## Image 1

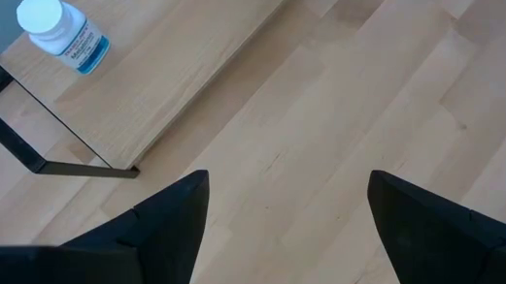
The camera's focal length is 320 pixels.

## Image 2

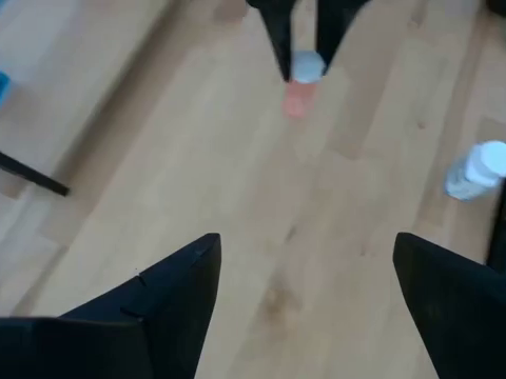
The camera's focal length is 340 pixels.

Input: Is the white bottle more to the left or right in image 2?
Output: right
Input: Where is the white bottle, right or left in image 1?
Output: left
